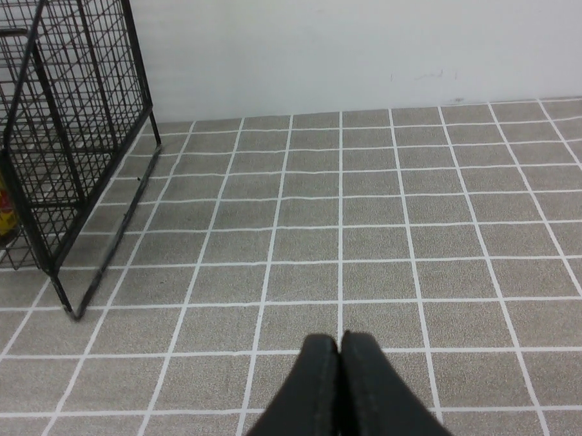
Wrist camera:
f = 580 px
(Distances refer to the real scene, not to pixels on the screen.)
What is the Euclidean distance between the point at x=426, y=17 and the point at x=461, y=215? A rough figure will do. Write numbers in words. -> two hundred five millimetres
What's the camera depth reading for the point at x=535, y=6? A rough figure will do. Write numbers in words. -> five hundred three millimetres
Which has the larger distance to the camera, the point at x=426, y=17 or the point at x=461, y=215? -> the point at x=426, y=17
